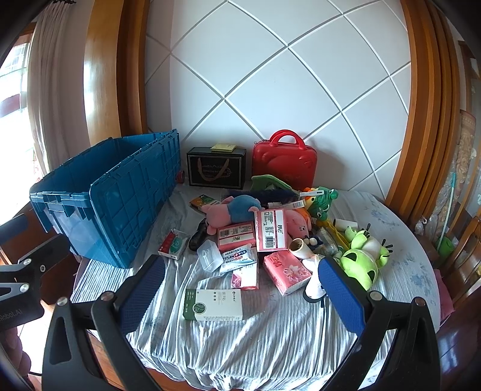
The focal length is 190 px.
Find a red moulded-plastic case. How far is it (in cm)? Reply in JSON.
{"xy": [284, 164], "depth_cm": 78.7}
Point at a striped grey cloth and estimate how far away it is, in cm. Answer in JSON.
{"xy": [271, 340], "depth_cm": 33.6}
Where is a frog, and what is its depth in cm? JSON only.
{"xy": [362, 259], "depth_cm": 40.9}
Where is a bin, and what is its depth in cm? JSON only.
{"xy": [105, 192], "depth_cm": 32.9}
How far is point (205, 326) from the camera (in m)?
0.36
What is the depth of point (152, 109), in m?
0.86
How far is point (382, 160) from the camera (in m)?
0.85
